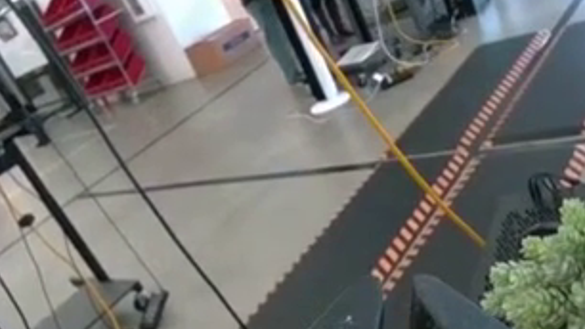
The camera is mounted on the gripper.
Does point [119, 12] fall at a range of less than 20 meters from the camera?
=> Yes
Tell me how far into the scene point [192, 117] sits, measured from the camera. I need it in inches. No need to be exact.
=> ~215 inches
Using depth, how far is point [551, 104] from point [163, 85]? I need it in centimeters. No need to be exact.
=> ~455 centimeters
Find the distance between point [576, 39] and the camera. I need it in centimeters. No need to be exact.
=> ~334 centimeters
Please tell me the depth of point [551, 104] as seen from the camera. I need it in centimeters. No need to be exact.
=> ~277 centimeters
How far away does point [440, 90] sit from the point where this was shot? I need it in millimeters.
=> ~3520 millimeters
